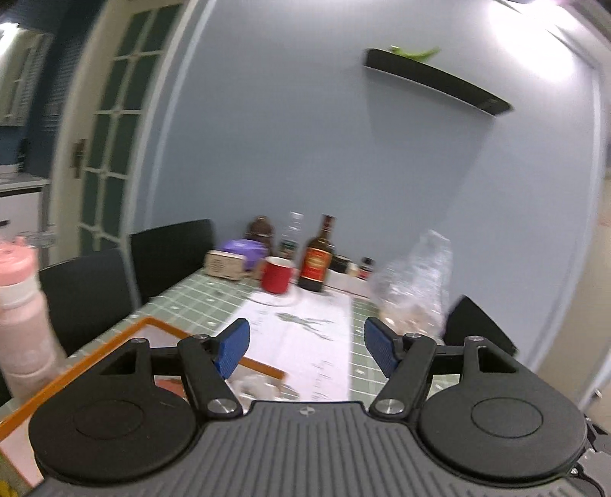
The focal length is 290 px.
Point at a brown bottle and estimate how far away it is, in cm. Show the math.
Location: (319, 250)
Opposite edges: (307, 289), (330, 216)
Apparent size = sqrt((330 - 307)^2 + (289 - 216)^2) = 77 px
True size ≈ 24.8 cm
Distance from the camera = focal length * true size / apparent size = 290 * 24.8 / 77 = 93.4 cm
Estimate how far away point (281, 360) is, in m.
0.535
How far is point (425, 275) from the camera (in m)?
0.876
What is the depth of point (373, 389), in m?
0.515
